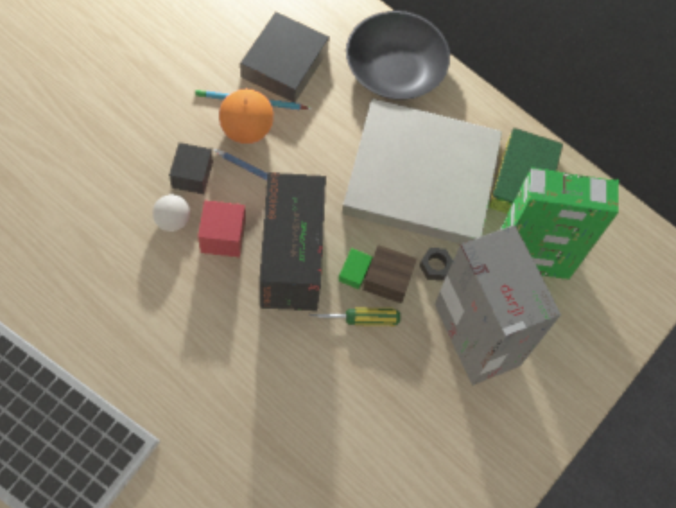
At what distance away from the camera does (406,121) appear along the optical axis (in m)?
1.15

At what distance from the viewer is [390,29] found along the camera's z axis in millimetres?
1217

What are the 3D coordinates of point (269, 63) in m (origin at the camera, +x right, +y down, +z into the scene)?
(-0.080, -0.224, 1.164)

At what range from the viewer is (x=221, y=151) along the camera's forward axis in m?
1.14

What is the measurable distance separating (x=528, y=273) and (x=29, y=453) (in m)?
0.51

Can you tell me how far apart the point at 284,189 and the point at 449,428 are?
0.993 feet

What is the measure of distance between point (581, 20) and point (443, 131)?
437 millimetres

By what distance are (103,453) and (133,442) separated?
3.0 cm

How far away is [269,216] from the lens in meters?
1.04

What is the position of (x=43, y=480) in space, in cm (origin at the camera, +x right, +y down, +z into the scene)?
(-28.2, 21.6, 98.4)

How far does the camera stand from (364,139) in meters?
1.14

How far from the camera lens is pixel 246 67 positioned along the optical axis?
1163 millimetres

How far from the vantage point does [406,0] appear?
1741 millimetres

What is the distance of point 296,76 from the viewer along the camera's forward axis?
1160 mm
